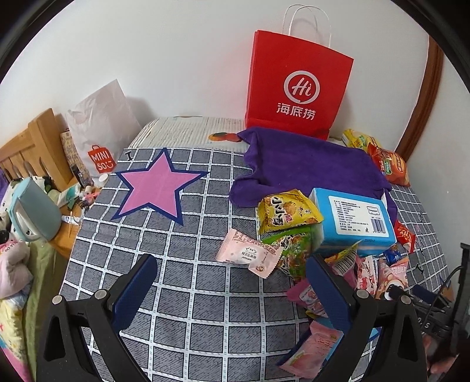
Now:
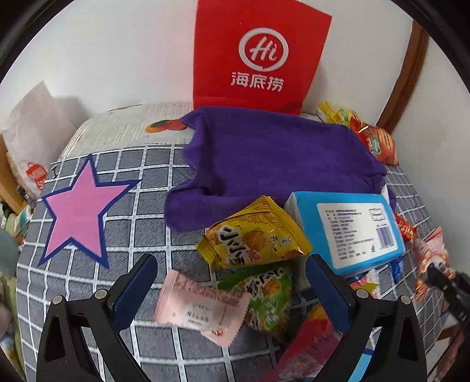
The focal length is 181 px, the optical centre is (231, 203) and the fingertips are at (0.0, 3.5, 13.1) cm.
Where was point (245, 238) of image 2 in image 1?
[285, 205]
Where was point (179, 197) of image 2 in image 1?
[241, 184]
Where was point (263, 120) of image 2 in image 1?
[298, 141]
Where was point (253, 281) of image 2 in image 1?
[285, 238]
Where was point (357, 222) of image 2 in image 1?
[356, 211]
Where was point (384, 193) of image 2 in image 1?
[383, 200]
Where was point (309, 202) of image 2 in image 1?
[324, 194]
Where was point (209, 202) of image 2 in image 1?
[261, 189]
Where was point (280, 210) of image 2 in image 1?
[305, 198]
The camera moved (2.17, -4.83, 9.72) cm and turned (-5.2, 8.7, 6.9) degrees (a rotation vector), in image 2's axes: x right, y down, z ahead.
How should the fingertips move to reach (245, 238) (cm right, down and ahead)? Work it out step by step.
In image 1: (285, 205)
Lens distortion: small
Corrected for the turn = (285, 205) rotated by (5.2, -8.7, -6.9) degrees = (255, 184)
Parallax in y = 184 - 238 = -54 px
Pixels from centre = 184 - 203 = -19 px
Depth = (focal length × move down - pixels from centre × move ahead) / parallax = (181 × (-4.83) - (-19) × 9.72) / (-54) = (-874.23 - (-184.68)) / (-54) = -689.55 / (-54) = 12.8 cm
Right of the camera = (x - centre x) × depth / focal length = (245 - 231) × 12.8 / 181 = 1.0 cm
Down from the camera = (y - centre y) × depth / focal length = (238 - 203) × 12.8 / 181 = 2.5 cm
From the fingertips = (right, down, depth) - fingertips = (1.0, 2.5, 12.8) - (0.0, 3.5, 13.1) = (1.0, -1.0, -0.3) cm
Would the fingertips close on that exact spot? maybe
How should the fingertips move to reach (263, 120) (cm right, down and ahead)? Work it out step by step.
In image 1: (298, 141)
Lens distortion: small
Corrected for the turn = (298, 141) rotated by (5.2, -8.7, -6.9) degrees = (261, 119)
Parallax in x = 261 - 263 = -2 px, too small to triangulate
Depth by eye ≈ 30.2 cm
Right of the camera ≈ 5.8 cm
Down from the camera ≈ -15.2 cm
From the fingertips = (right, down, depth) - fingertips = (5.8, -15.2, 30.2) - (0.0, 3.5, 13.1) = (5.8, -18.7, 17.1) cm
Would the fingertips close on that exact spot? no
